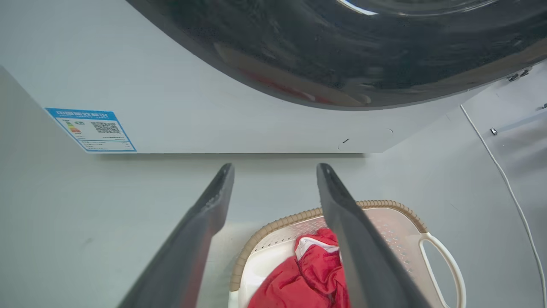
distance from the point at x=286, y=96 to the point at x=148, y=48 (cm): 13
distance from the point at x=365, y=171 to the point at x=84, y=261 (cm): 62
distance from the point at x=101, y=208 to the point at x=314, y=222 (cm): 34
